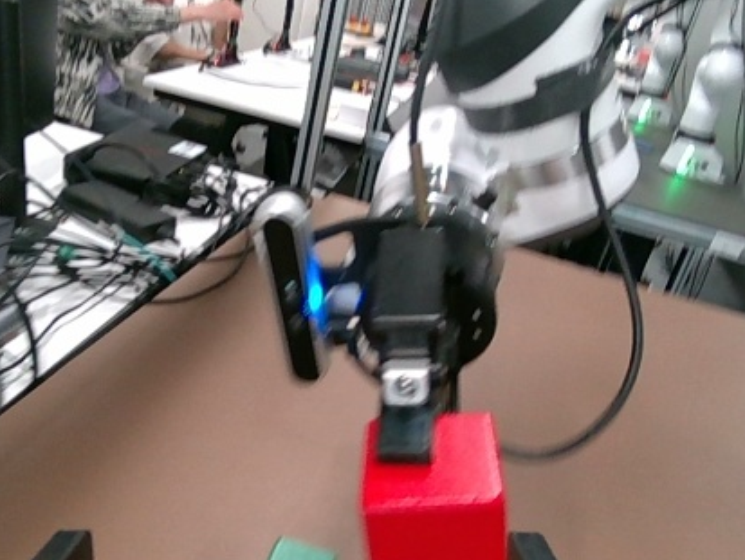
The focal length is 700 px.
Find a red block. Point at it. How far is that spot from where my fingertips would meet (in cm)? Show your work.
Where the fingertips would meet: pixel (302, 547), depth ≈ 16.4 cm
Red block: pixel (433, 530), depth ≈ 31.1 cm
Ahead = object depth - fingertip depth = 31.1 - 16.4 = 14.7 cm
Right of the fingertips ≈ 4.9 cm
Down from the fingertips ≈ 4.8 cm
Total distance = √(ahead² + right² + down²) = √(14.7² + 4.9² + 4.8²) = 16.2 cm
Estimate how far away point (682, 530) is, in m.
0.725
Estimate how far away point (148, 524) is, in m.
0.589
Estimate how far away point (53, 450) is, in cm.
64.1
